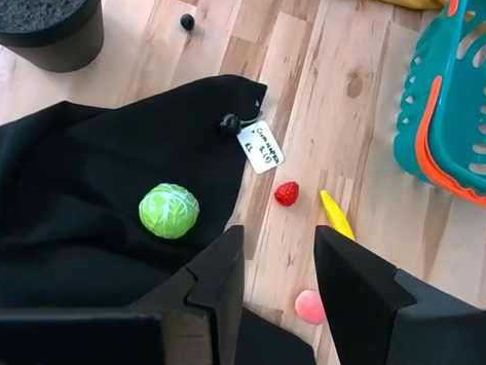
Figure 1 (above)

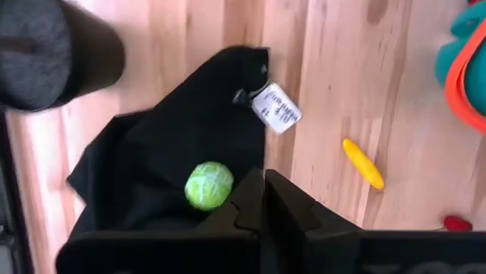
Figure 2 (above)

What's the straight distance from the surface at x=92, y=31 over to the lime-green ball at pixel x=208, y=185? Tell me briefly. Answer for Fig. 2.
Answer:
Approximately 19.0 centimeters.
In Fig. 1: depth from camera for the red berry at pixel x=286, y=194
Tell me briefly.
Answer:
Roughly 33.7 centimeters.
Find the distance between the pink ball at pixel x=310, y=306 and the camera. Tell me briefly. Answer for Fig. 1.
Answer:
The pink ball at pixel x=310, y=306 sits about 32.3 centimeters away.
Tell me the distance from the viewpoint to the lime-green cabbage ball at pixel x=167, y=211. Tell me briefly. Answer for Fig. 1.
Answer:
Somewhere near 28.7 centimeters.
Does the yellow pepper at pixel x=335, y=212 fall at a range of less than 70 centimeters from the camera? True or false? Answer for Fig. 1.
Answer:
true
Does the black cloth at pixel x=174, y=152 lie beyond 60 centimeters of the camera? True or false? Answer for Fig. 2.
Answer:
false
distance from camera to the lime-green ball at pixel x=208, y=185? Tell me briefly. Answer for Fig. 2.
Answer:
About 26.6 centimeters.
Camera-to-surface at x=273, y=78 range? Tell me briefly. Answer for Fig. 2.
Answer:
It's about 27.0 centimeters away.
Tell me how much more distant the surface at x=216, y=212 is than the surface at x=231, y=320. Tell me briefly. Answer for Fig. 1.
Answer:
The surface at x=216, y=212 is 25.3 centimeters farther back.
